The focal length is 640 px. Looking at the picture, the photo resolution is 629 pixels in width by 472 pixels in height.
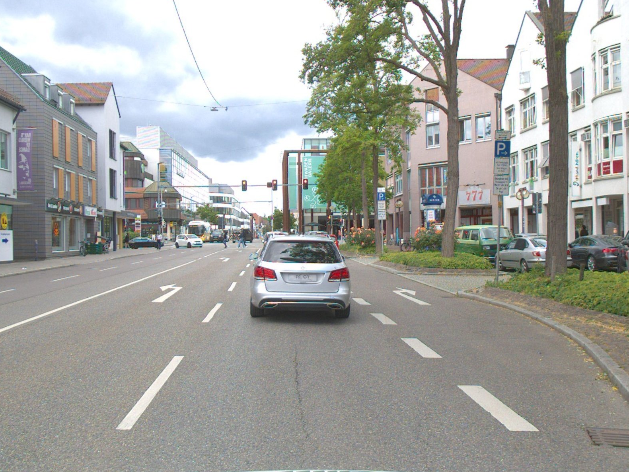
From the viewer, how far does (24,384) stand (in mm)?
6329

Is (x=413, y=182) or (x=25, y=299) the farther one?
(x=413, y=182)

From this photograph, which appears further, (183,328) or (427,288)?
(427,288)

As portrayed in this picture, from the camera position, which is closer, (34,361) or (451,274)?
(34,361)

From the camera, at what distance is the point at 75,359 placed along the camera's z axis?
25.2 feet

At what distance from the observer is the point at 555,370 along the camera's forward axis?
24.1ft

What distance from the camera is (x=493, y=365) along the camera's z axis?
7.68m

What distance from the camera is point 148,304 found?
1347cm

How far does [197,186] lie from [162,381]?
58.6 meters

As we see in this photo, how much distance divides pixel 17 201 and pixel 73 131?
13244mm

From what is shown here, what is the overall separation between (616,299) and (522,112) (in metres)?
37.7

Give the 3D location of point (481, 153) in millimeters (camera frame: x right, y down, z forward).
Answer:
(14105, -6679, 54851)

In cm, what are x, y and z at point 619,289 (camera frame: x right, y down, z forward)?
(523, 88, 1121)

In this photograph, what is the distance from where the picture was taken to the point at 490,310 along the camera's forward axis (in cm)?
1297

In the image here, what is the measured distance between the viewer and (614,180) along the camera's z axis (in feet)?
110

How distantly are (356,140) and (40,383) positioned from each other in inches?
1373

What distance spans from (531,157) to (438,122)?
14.1 m

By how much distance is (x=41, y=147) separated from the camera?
124 feet

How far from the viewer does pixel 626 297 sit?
10.9 meters

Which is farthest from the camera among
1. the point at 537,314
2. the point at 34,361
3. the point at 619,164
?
the point at 619,164

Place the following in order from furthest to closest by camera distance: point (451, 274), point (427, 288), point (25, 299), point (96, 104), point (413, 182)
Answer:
point (413, 182) > point (96, 104) > point (451, 274) > point (427, 288) > point (25, 299)

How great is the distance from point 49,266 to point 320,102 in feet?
83.1

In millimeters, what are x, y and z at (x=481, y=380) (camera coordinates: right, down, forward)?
(1774, 1465, 6911)
